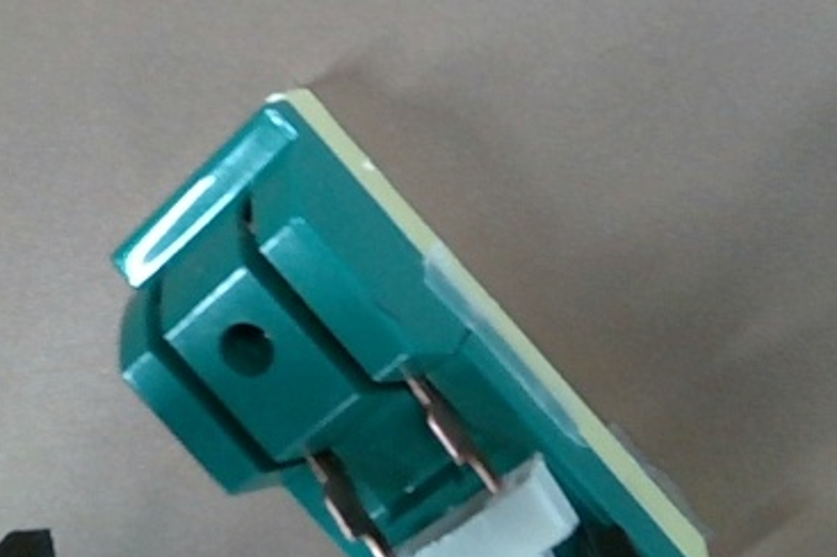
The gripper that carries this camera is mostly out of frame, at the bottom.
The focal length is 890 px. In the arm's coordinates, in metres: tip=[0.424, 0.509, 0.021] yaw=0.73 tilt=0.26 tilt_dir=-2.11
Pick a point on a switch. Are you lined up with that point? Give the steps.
Switch: at (393, 448)
Where the gripper would land: (350, 481)
Offset right in the image ≈ 0.016 m
Offset up in the image ≈ 0.024 m
Image right, in the arm's axes = (cos(yaw), sin(yaw)) = (cos(0.73), sin(0.73)) = (0.745, 0.667)
Image up, in the arm's axes = (-sin(yaw), cos(yaw)) = (-0.667, 0.745)
Move = offset right · image right + offset up · image up = 0.016 · (0.745, 0.667) + 0.024 · (-0.667, 0.745) = (-0.004, 0.029) m
Target = tip + move = (0.424, 0.509) + (-0.004, 0.029) = (0.420, 0.538) m
Length of the move = √((-0.004)² + 0.029²) = 0.029 m
Lined up (within 0.02 m)? 0.029 ≥ 0.02, so no
